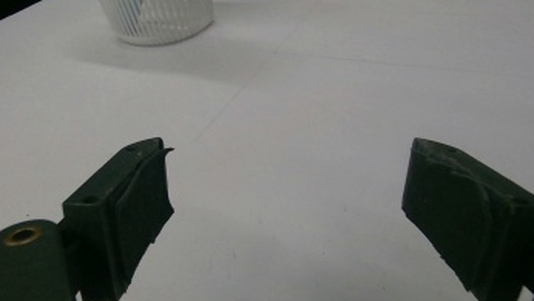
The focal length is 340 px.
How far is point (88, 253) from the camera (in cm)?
6.8
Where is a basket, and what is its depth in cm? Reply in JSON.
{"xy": [152, 2], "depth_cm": 33.2}
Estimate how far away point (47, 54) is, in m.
0.406
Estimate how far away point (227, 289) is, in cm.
15.6
